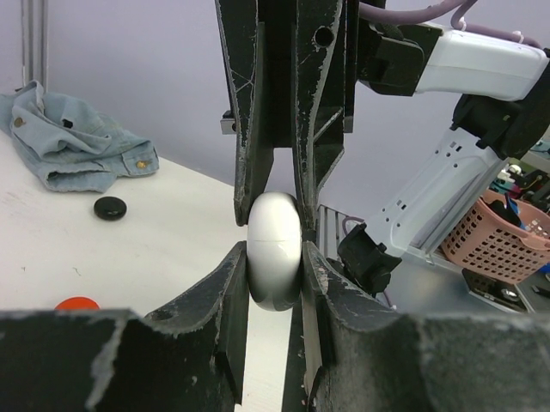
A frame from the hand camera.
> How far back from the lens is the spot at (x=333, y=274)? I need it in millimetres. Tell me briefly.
The estimated depth of the spot at (x=333, y=274) from the camera is 103 millimeters.
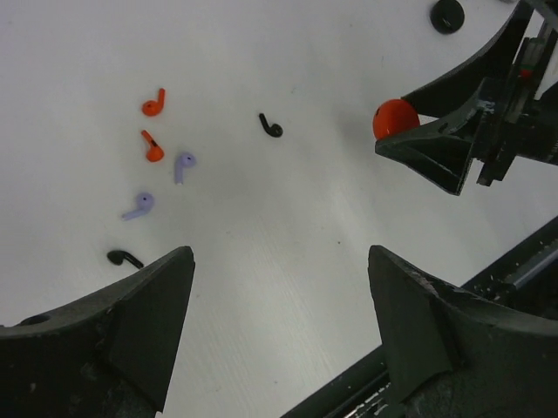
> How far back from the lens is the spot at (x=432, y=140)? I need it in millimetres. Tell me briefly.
The estimated depth of the spot at (x=432, y=140) from the camera is 245 millimeters.
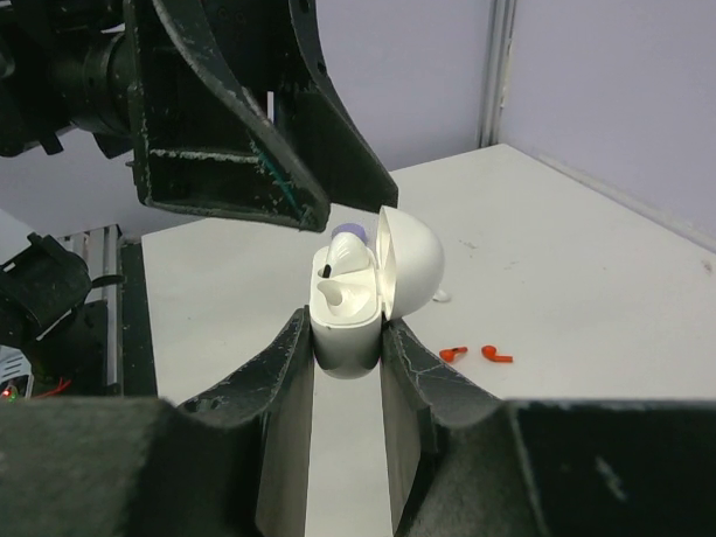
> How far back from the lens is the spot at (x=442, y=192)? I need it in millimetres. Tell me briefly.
The estimated depth of the spot at (x=442, y=192) from the camera is 768 millimeters.
